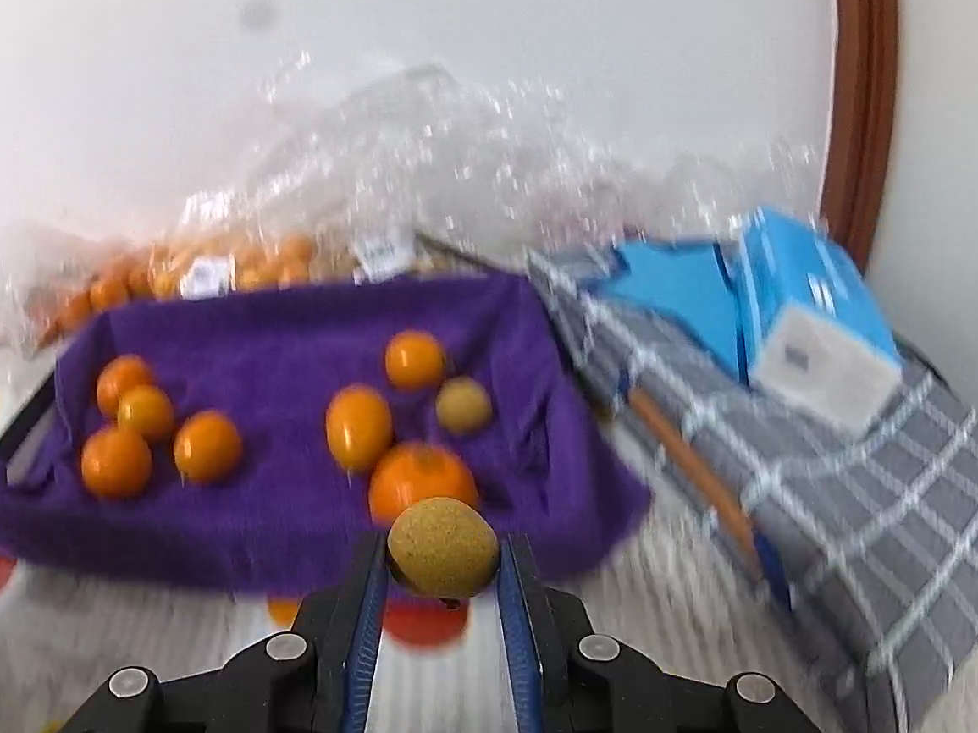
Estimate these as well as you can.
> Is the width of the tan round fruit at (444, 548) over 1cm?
yes
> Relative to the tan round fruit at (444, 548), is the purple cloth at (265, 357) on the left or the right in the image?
left
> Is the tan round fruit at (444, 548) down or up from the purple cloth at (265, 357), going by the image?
down
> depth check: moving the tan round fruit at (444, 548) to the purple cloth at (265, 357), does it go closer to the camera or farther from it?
farther
